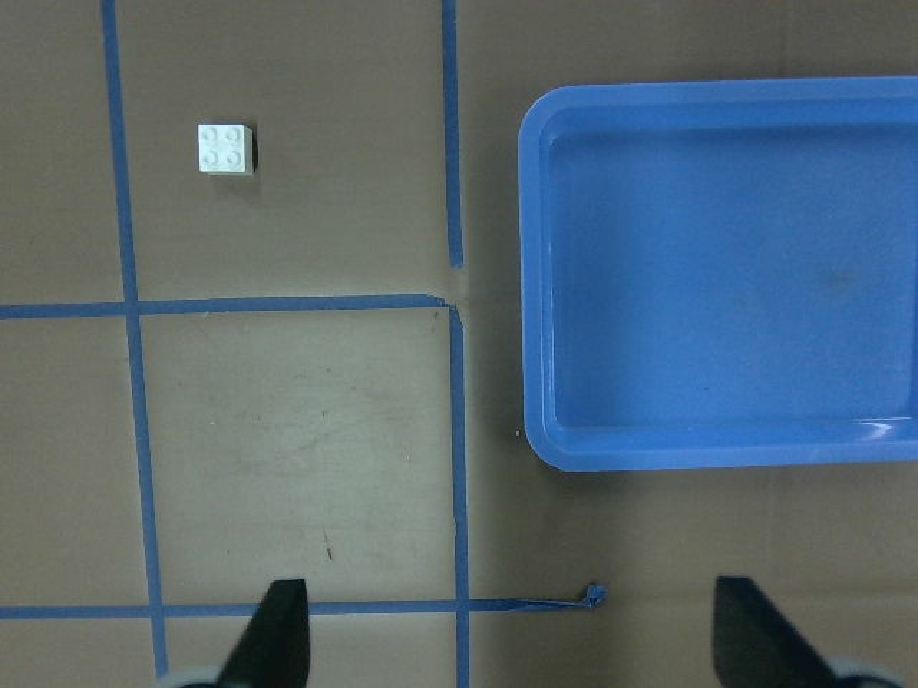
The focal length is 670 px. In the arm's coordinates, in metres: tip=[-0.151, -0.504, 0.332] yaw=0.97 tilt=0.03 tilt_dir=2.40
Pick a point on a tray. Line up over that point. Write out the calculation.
Tray: pixel (725, 274)
Where the gripper would land: (481, 386)
Offset right in the image ≈ 0.180 m
Offset up in the image ≈ 0.080 m
Image right, in the arm's axes = (cos(yaw), sin(yaw)) = (cos(0.97), sin(0.97)) = (0.565, 0.825)
Image up, in the arm's axes = (-sin(yaw), cos(yaw)) = (-0.825, 0.565)
Move = offset right × image right + offset up × image up = 0.180 × (0.565, 0.825) + 0.080 × (-0.825, 0.565) = (0.036, 0.194) m
Goal = tip + move = (-0.151, -0.504) + (0.036, 0.194) = (-0.115, -0.310) m
Length of the move = √(0.036² + 0.194²) = 0.197 m
Lined up already (within 0.02 m)? 0.197 ≥ 0.02, so no
